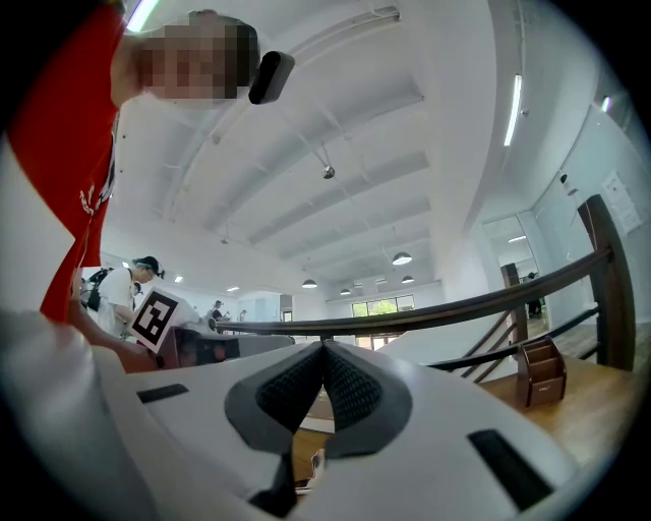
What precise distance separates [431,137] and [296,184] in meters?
2.741

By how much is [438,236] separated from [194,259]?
7.234 metres

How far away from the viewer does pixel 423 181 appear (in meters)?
3.024

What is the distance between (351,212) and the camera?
3913mm

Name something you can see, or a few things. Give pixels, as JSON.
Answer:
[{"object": "small wooden box", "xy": [541, 369]}]

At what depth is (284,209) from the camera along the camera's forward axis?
3712 millimetres

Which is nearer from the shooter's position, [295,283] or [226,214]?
[226,214]

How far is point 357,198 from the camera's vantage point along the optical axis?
3548 millimetres

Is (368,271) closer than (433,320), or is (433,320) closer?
(433,320)

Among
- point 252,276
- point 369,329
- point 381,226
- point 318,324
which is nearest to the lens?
point 369,329

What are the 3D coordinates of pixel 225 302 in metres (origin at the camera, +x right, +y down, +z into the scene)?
(-3.525, 1.408, 4.711)

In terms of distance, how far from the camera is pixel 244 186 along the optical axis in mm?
2799

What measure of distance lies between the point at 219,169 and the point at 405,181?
12.700 ft

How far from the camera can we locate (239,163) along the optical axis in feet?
7.456

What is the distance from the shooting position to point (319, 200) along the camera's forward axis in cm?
359.0

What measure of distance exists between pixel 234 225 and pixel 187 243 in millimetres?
1506

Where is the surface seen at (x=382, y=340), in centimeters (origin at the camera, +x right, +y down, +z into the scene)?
(262.0, 362.2, 645.8)

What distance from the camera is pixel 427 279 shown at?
20.472ft
